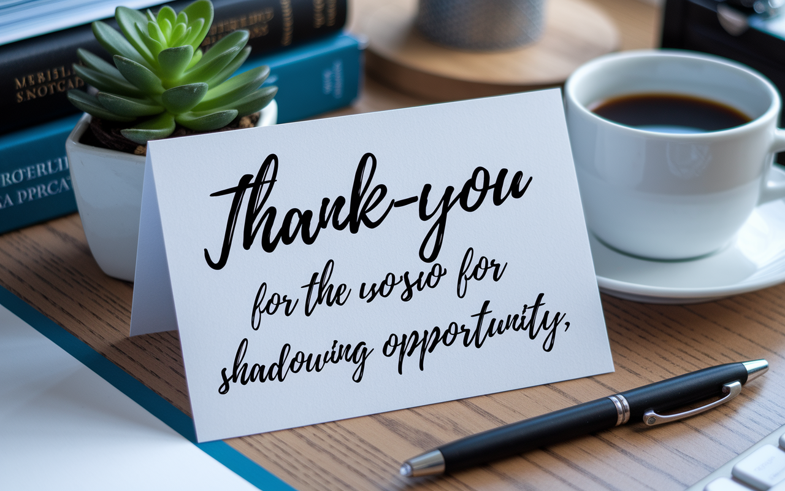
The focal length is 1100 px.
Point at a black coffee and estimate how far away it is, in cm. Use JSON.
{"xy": [669, 112], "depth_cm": 45.2}
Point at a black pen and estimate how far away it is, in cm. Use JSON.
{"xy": [592, 417], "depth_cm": 36.5}
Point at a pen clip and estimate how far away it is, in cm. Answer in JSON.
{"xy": [669, 418], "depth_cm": 37.1}
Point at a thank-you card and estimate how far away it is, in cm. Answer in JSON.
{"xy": [370, 262], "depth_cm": 37.9}
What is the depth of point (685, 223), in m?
0.418
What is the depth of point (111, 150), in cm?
40.2
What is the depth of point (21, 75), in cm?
43.3
